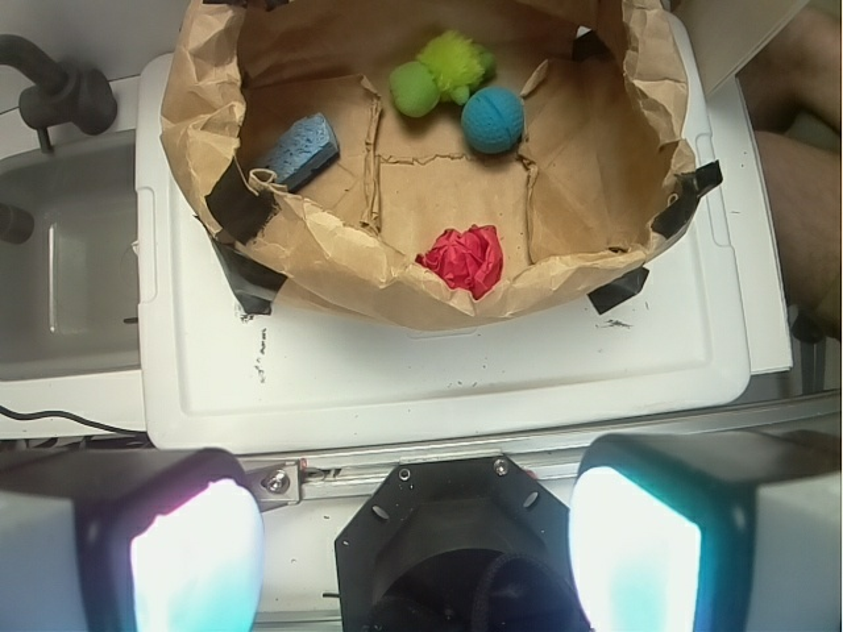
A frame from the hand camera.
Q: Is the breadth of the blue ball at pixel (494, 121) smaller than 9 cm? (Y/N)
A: Y
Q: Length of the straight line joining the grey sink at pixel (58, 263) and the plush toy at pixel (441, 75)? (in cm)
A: 33.0
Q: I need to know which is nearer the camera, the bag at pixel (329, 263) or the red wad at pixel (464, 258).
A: bag
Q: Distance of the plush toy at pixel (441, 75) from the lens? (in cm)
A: 27.3
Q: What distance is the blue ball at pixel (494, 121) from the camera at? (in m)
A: 0.266
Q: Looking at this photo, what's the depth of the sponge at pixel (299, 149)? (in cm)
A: 28.3
